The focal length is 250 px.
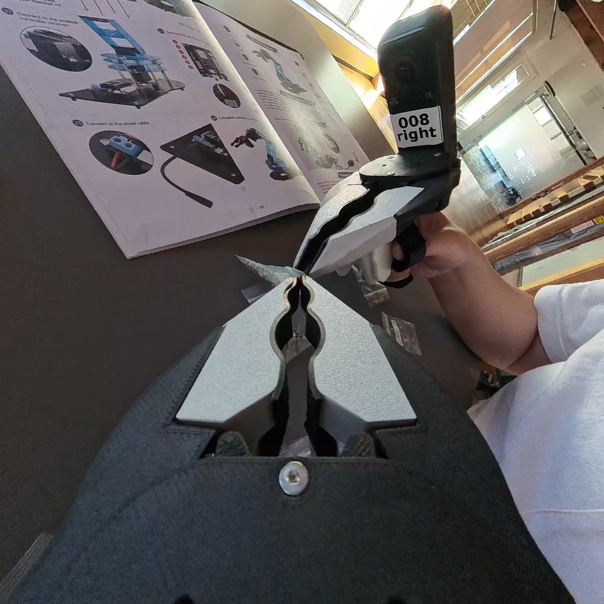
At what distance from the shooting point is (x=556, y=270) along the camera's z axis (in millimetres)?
3925

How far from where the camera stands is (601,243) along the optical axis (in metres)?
3.90

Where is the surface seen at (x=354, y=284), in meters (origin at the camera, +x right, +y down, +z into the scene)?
(0.055, -0.018, 0.266)

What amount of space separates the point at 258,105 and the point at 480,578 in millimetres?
353

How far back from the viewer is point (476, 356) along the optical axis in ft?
1.22

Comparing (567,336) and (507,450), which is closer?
(507,450)

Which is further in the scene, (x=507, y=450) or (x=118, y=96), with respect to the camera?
(x=507, y=450)

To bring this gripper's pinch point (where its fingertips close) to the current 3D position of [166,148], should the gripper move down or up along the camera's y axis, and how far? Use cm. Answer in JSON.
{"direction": "up", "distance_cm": 9.9}

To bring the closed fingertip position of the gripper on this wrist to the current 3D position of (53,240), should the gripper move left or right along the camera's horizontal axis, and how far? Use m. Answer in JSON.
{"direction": "left", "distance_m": 0.127}

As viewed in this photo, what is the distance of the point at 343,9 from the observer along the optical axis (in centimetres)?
385.1

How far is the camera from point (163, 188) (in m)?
0.18

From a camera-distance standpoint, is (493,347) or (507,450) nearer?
(507,450)

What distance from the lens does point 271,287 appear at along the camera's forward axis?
200mm

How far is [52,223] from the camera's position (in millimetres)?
133

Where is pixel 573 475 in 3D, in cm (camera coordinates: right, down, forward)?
(18.1, 11.6, 16.9)

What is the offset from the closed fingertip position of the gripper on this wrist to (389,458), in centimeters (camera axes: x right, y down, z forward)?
(2.0, 4.9, -9.6)

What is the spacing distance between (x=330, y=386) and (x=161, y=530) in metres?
0.05

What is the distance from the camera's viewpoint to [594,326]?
0.868 ft

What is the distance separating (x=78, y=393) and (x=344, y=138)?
1.491 ft

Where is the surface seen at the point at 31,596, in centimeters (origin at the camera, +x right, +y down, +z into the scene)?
(-4.3, 4.7, 4.0)

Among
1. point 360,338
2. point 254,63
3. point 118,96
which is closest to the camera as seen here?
point 360,338

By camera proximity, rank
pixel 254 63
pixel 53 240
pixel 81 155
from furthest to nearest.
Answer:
pixel 254 63 > pixel 81 155 > pixel 53 240

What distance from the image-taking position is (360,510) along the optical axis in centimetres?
4.6

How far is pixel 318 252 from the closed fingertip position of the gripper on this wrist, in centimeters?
2.0

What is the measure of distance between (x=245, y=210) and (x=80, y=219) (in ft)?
0.34

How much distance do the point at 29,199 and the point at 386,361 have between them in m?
0.19

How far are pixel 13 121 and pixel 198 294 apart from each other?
0.443 feet
